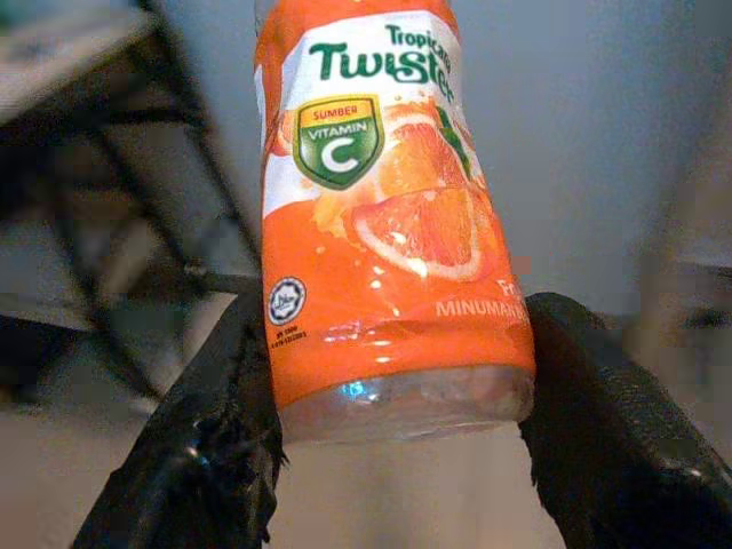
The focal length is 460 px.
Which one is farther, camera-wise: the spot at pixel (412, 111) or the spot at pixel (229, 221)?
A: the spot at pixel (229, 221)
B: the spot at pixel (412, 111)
A
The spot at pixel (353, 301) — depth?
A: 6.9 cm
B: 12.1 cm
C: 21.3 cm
A
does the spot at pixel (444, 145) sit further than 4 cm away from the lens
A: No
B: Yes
B
